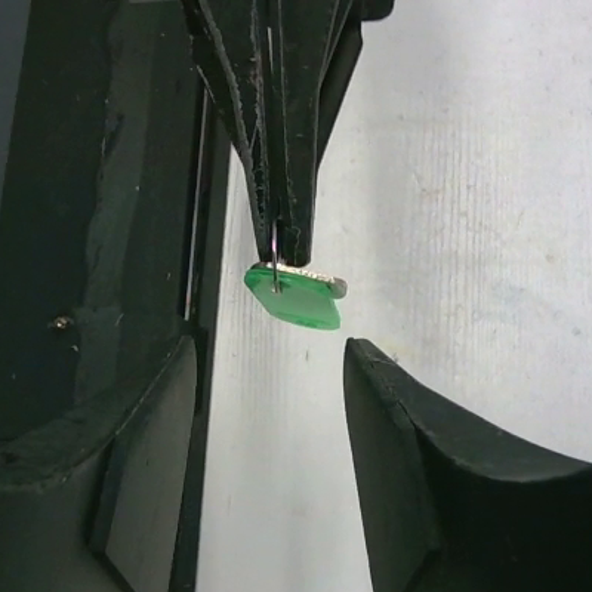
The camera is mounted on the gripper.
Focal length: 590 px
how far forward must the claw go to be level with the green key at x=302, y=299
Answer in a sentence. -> The along-axis distance from the fingertips to the green key at x=302, y=299 works out to 7 mm.
